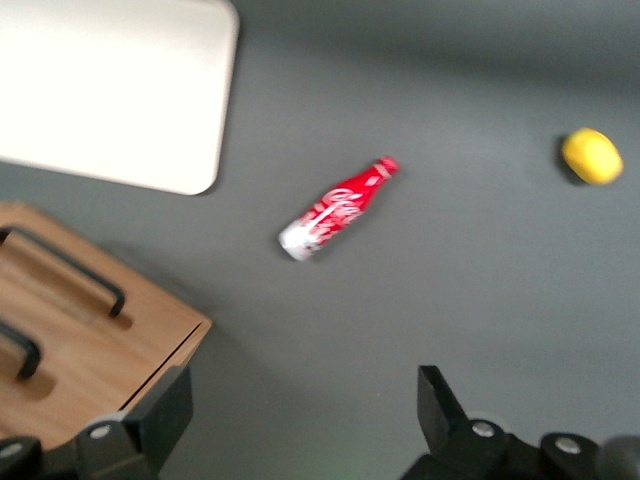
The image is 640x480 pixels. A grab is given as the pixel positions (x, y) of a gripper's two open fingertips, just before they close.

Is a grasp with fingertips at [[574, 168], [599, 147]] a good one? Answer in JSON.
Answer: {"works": false, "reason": "too_narrow"}

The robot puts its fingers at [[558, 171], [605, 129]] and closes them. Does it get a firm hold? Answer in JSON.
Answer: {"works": true}

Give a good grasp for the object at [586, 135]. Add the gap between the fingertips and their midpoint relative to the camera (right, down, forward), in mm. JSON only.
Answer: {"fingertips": [[563, 177], [610, 138]], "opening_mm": 81, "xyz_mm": [373, -117, 543]}

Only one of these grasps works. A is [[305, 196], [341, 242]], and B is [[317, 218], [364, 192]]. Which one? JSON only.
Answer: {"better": "A", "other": "too_narrow"}

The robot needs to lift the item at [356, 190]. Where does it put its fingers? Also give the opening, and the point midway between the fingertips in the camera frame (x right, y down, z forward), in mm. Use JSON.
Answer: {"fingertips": [[323, 186], [356, 224]], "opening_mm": 72, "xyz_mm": [22, -50, 555]}

